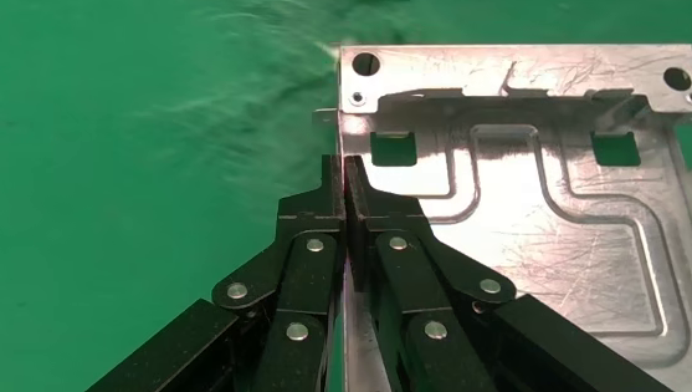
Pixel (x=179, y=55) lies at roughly one hundred sixty millimetres from the camera.
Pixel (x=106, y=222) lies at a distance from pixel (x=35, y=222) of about twenty-two millimetres.
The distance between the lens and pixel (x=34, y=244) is one hundred sixty-three millimetres.
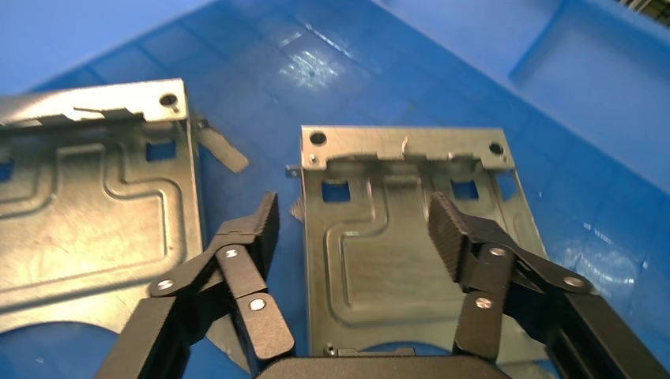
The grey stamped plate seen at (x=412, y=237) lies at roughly one hundred eighty-five millimetres from the camera.
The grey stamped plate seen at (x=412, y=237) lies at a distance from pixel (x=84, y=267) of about one hundred fifty-nine millimetres.
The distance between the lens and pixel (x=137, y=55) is two hundred twenty-four millimetres.
